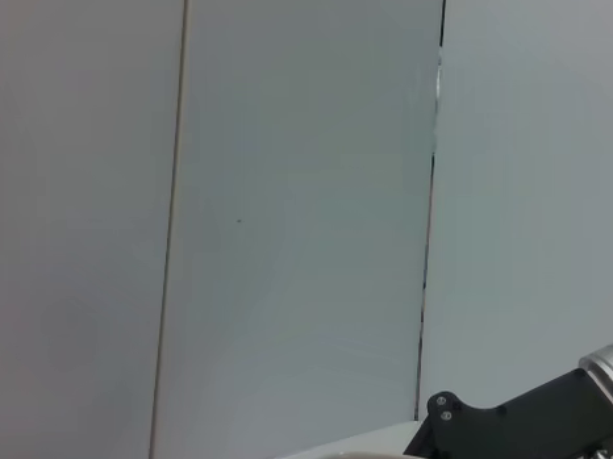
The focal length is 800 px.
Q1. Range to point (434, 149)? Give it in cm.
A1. 93.1 cm

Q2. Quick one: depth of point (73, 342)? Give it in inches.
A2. 21.4 in

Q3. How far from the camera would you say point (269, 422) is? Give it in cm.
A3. 71.8 cm

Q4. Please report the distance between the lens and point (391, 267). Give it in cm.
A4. 86.6 cm

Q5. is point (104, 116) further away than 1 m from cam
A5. no

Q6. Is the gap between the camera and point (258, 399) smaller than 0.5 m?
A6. no

